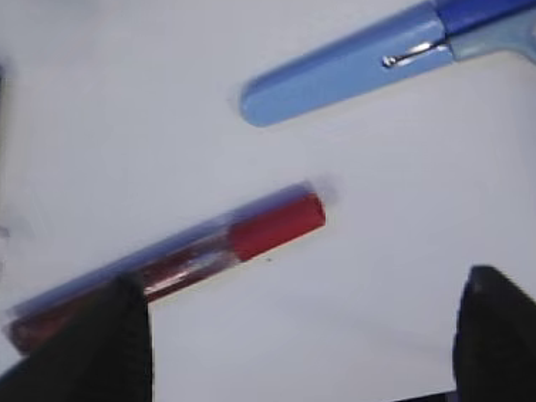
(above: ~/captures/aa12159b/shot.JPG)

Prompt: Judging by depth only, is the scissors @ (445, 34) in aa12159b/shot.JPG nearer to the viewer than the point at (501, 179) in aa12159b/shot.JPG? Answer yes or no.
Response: Yes

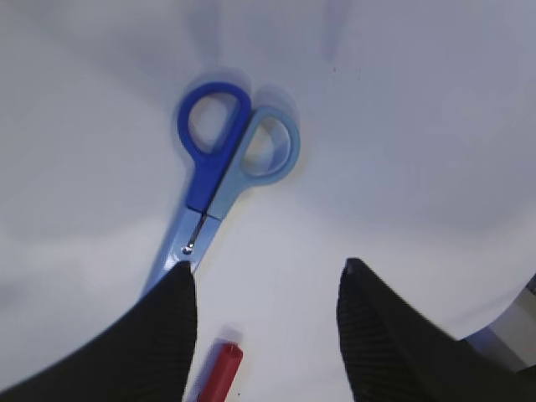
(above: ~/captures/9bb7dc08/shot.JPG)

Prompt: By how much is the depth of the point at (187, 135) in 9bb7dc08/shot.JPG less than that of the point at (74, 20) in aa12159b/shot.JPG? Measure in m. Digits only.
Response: 0.047

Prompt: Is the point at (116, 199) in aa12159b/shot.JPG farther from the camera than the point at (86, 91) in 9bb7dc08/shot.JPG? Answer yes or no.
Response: Yes

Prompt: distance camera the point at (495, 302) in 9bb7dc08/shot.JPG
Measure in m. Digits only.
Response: 0.233

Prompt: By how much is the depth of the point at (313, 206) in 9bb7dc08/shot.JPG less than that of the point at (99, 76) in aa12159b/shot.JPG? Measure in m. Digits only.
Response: 0.032

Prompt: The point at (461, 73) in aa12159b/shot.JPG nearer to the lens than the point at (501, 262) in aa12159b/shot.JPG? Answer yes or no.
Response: Yes

